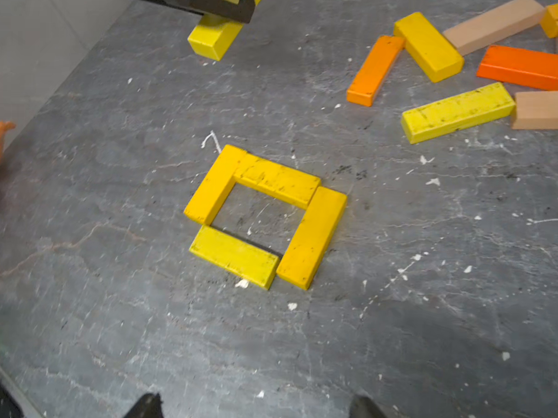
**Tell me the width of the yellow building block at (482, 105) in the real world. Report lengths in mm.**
It measures about 31 mm.

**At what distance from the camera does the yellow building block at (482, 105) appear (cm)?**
About 28.7 cm.

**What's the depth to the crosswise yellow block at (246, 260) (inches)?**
Around 11.3 in.

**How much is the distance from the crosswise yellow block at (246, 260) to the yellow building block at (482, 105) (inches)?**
~10.2 in

